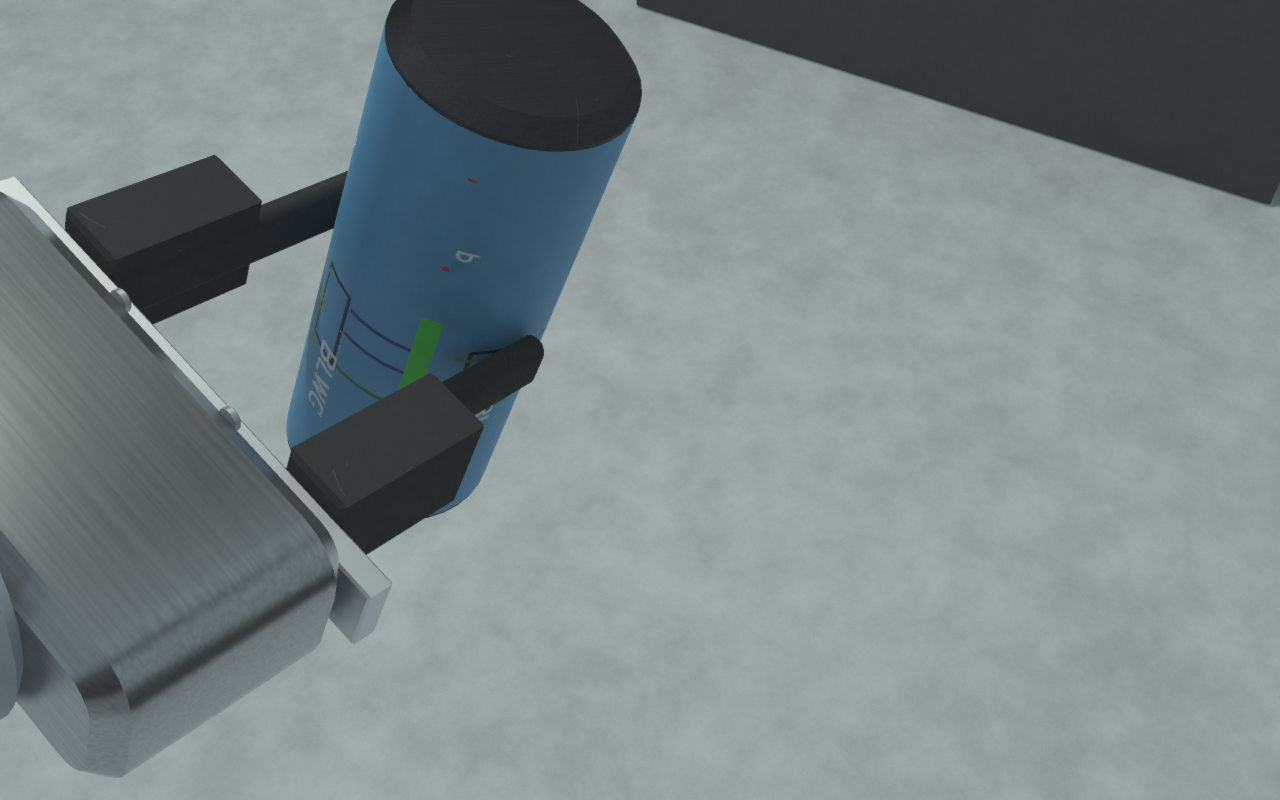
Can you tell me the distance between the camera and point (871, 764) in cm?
108.7

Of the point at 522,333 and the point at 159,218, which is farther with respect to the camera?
the point at 522,333

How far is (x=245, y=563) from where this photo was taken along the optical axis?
246mm

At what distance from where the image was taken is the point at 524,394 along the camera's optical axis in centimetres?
132.8

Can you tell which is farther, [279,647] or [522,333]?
[522,333]

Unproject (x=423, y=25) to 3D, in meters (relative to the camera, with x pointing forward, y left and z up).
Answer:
(0.278, 0.042, 0.072)

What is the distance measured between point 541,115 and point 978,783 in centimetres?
91.5

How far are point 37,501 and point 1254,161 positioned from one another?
1464mm

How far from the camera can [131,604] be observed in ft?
0.768

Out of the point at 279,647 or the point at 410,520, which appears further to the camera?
the point at 410,520

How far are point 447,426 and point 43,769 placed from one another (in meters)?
0.930

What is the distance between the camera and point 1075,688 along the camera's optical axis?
113.1 centimetres

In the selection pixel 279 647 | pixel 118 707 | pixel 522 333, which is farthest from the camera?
pixel 522 333

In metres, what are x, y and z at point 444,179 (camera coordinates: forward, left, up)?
(0.280, 0.038, 0.043)

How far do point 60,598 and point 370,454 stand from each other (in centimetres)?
6.5

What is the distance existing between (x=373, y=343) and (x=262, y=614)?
8.7 cm

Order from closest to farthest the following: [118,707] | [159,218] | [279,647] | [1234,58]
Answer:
[118,707] → [279,647] → [159,218] → [1234,58]

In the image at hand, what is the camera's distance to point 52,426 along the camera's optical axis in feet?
0.821

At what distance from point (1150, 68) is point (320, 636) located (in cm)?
138.4

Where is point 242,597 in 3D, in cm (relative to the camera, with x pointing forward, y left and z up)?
(24.4, 6.7, -3.3)

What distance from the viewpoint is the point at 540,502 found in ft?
4.090

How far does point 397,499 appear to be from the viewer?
284mm

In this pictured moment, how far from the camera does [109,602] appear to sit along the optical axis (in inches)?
9.18
